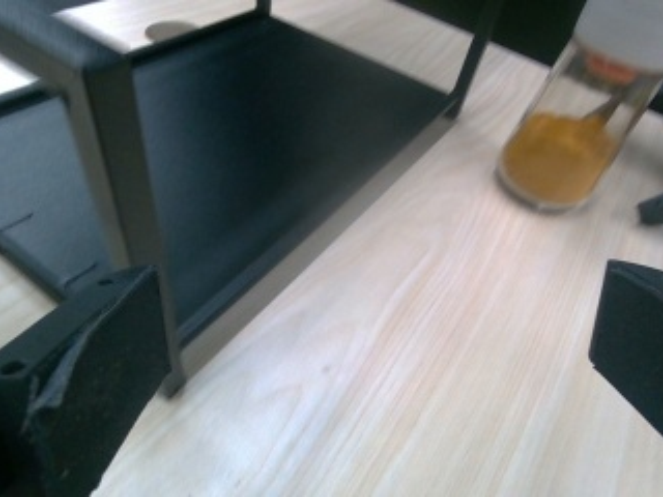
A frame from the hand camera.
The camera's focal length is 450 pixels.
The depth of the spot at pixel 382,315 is 0.21 m.
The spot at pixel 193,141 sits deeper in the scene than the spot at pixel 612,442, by 0.08 m.
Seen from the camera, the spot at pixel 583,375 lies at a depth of 0.20 m.
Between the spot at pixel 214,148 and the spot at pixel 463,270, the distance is 0.15 m.
